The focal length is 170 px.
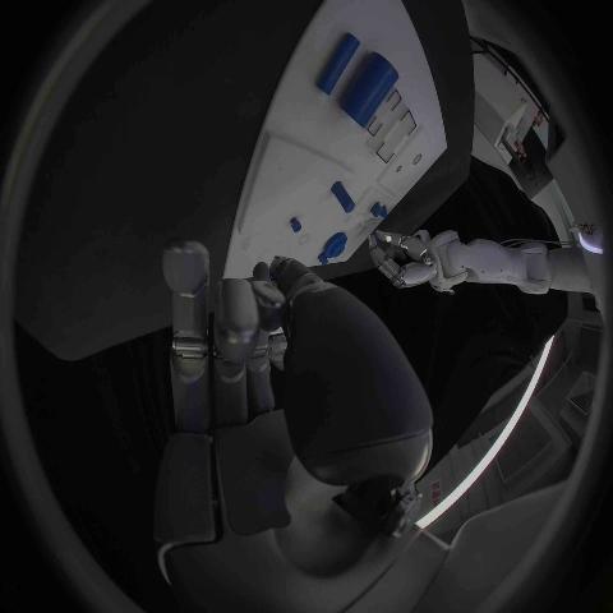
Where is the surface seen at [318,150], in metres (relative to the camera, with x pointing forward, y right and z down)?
(0.169, 0.021, -0.146)

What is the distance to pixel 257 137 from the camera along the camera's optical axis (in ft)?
0.434

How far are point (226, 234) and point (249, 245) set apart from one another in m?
0.043

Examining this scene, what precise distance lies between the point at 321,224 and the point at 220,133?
0.674 ft

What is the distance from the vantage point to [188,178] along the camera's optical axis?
125 mm

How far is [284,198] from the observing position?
193mm

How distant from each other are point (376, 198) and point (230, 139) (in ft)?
0.962

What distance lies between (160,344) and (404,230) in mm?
1346

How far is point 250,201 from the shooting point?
16.8cm

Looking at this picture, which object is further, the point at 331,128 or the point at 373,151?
the point at 373,151

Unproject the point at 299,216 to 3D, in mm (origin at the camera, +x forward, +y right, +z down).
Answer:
(236, -2, -104)

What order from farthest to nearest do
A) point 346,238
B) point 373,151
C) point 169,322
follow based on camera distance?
point 346,238
point 169,322
point 373,151

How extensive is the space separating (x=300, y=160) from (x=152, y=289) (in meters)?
0.239

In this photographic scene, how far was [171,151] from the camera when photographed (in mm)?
97

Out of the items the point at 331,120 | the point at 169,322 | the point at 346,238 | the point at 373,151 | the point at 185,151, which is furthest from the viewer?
the point at 346,238

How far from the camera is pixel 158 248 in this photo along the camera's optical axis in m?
0.158

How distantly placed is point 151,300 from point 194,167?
0.181 metres

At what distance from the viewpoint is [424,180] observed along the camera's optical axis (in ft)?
1.102

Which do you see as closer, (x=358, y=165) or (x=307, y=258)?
(x=358, y=165)

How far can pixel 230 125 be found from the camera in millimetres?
110

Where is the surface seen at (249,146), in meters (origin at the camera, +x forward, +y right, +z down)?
(0.136, -0.050, -0.125)

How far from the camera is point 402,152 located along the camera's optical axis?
21.7cm

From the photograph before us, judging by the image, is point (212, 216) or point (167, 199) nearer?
point (167, 199)
